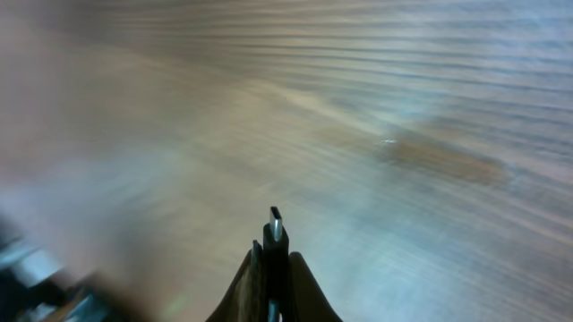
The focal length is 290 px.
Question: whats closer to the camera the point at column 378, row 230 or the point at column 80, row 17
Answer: point at column 378, row 230

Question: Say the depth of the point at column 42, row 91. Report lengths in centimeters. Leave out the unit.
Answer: 45

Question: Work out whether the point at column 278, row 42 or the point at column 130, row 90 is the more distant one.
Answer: point at column 130, row 90

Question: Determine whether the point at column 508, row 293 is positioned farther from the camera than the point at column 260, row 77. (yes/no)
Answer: No

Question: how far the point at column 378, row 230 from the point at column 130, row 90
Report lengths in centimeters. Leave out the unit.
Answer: 31

